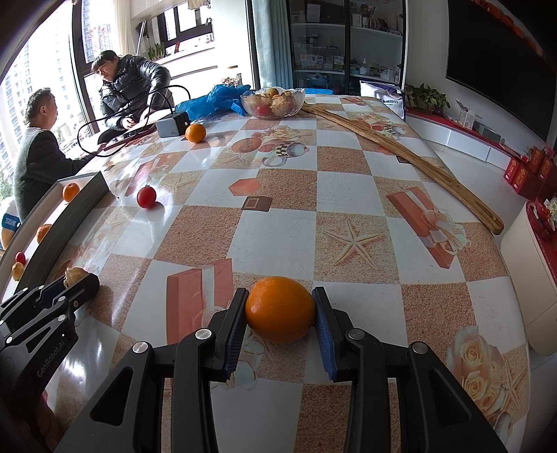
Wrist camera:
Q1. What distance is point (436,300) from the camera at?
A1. About 0.115 metres.

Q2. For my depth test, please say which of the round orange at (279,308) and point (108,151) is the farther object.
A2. Point (108,151).

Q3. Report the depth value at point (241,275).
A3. About 0.141 metres.

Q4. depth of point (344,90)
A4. About 1.382 metres.

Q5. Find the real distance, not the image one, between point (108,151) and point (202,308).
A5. About 0.533 metres.

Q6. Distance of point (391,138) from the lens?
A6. About 0.276 metres.

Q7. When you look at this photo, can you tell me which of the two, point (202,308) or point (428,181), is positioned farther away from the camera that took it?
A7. Point (428,181).

